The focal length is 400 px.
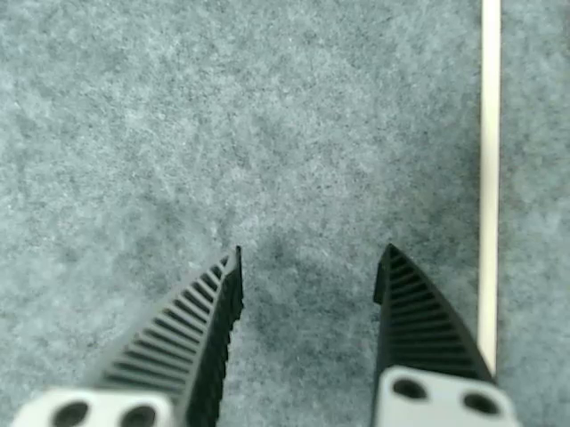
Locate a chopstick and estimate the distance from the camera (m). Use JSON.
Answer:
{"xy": [489, 179], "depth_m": 0.140}

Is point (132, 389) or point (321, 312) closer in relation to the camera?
point (132, 389)

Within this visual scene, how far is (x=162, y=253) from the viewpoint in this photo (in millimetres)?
132

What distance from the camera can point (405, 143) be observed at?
139mm

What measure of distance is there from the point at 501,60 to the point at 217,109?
10.0 centimetres

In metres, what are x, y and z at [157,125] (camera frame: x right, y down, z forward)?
(-0.039, -0.028, 0.132)

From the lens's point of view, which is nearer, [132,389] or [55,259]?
[132,389]

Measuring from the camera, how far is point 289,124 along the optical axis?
13.6 cm

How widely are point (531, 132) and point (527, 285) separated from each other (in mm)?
54

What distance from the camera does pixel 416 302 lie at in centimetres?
10.0

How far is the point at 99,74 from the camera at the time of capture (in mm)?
130

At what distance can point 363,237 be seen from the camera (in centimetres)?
13.7

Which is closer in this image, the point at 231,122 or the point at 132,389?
the point at 132,389

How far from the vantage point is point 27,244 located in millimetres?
129

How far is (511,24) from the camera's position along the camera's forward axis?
0.463ft

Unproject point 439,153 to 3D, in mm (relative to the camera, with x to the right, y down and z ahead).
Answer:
(56, -20, 140)

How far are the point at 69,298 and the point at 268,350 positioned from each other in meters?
0.067

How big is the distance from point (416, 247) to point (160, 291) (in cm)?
8.7
